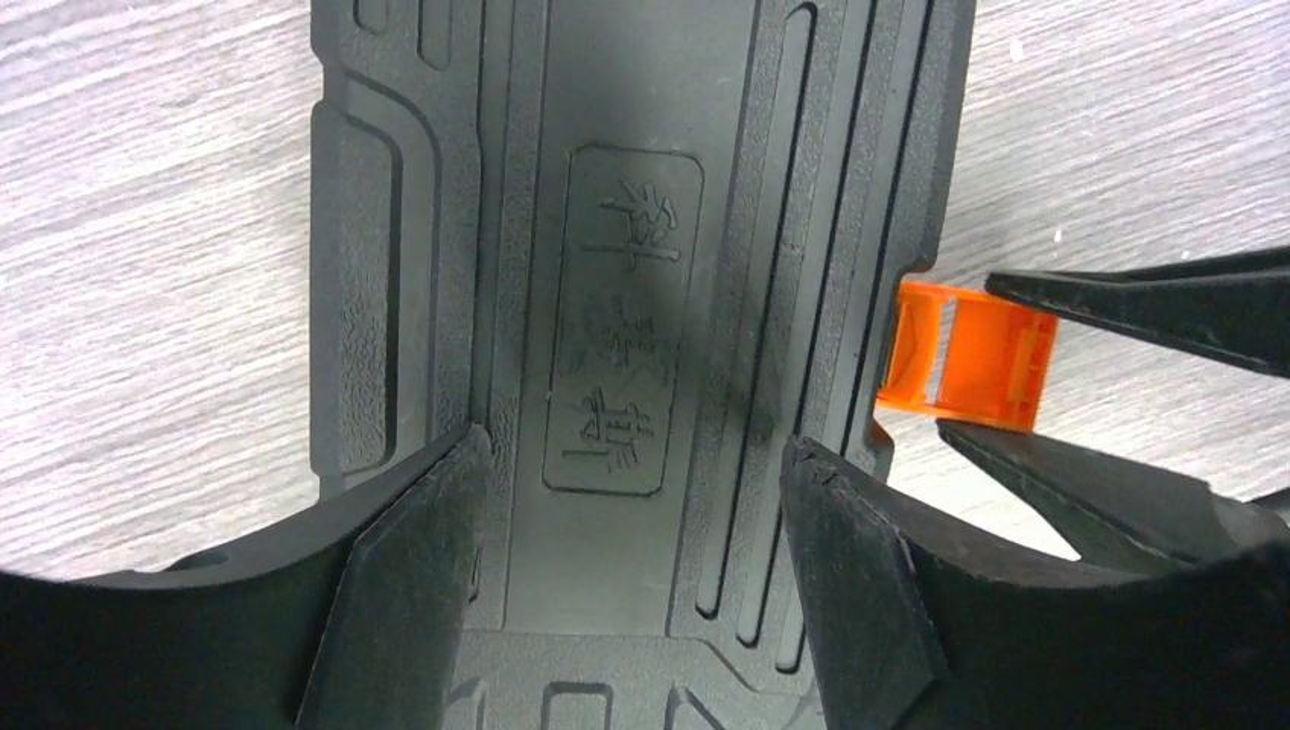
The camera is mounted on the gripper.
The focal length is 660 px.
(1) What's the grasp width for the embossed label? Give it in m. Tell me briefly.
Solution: The embossed label: about 0.027 m.
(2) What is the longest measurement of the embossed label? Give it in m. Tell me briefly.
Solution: My estimate is 0.077 m.
